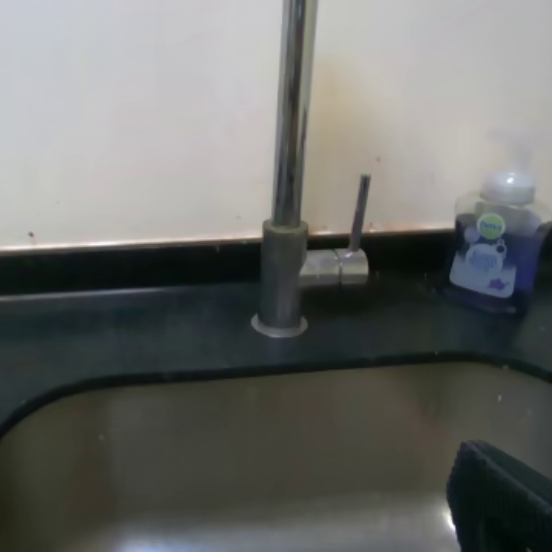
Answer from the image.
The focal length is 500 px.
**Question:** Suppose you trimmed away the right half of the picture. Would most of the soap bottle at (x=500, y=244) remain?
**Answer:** no

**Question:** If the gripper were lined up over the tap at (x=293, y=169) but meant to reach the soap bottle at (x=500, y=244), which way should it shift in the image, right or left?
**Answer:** right

